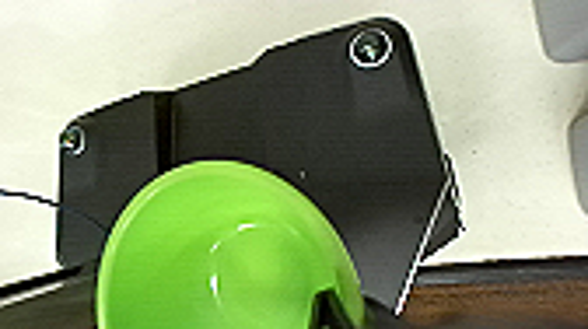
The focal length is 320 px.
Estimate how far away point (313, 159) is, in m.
0.429
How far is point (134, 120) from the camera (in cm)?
55.6
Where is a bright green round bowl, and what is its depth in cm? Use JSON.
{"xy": [225, 253], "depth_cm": 16.7}
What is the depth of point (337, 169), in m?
0.416
